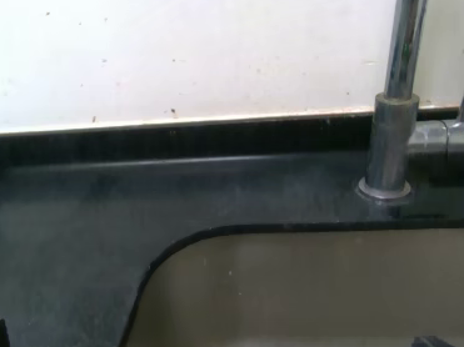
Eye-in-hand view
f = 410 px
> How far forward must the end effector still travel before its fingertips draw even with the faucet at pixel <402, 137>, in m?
Counting only the direction the gripper points, the faucet at pixel <402, 137> is ahead of the jaw tips by 0.273 m.
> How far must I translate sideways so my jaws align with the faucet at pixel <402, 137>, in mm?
Lining my fingers up with the faucet at pixel <402, 137> takes a sideways move of 151 mm right.
